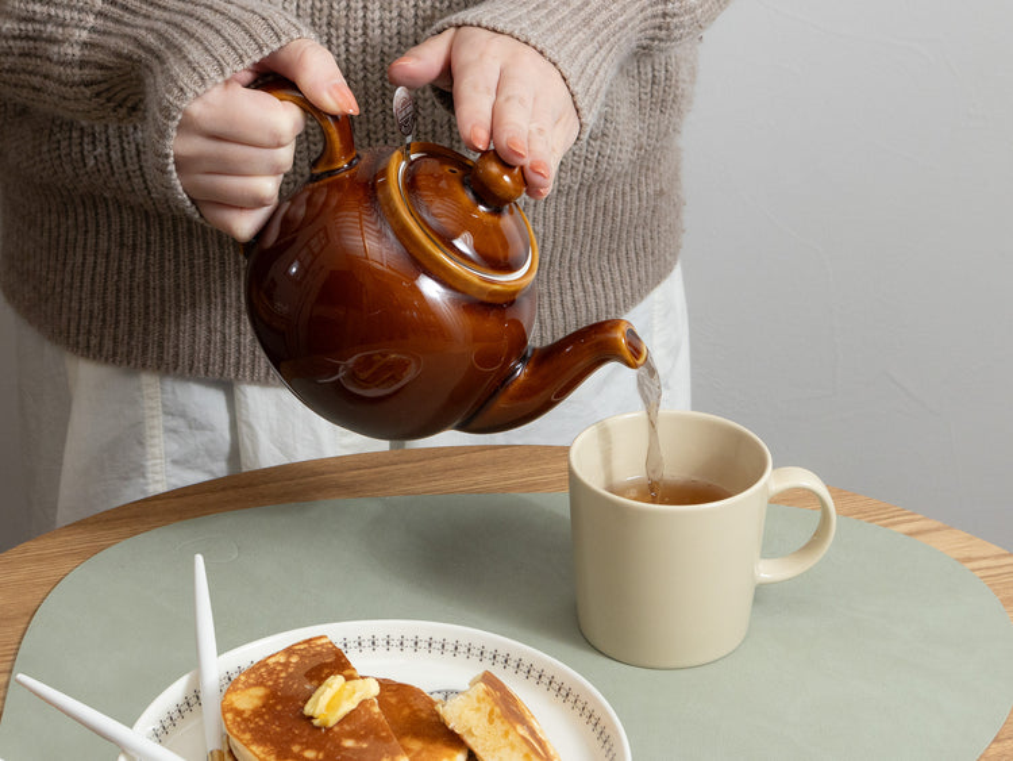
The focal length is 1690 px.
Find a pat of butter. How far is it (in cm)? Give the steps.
Position in the image: (338, 699)
Edge pixels: (307, 715), (376, 680)
Size in pixels = √((376 - 307)² + (715 - 680)²) = 77 px
Physical size ≈ 3.1 cm
Depth = focal length · physical size / size in pixels = 1690 · 3.1 / 77 = 68.0 cm
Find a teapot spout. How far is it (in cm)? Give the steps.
Position in the image: (557, 375)
Edge pixels: (461, 430), (634, 329)
Size in pixels = √((634 - 461)² + (430 - 329)²) = 200 px
Physical size ≈ 9.0 cm
Depth = focal length · physical size / size in pixels = 1690 · 9.0 / 200 = 76.0 cm
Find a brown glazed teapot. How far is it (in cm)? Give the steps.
Position in the image: (411, 293)
Edge pixels: (281, 204), (565, 396)
Size in pixels = √((565 - 281)² + (396 - 204)²) = 343 px
Physical size ≈ 14.6 cm
Depth = focal length · physical size / size in pixels = 1690 · 14.6 / 343 = 71.9 cm
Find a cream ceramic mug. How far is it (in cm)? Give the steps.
Position in the image: (678, 548)
Edge pixels: (627, 661), (727, 421)
Size in pixels = √((727 - 627)² + (661 - 421)²) = 260 px
Physical size ≈ 11.9 cm
Depth = focal length · physical size / size in pixels = 1690 · 11.9 / 260 = 77.3 cm
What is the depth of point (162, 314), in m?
1.005
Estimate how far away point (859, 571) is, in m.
0.849
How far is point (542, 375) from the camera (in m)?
0.760
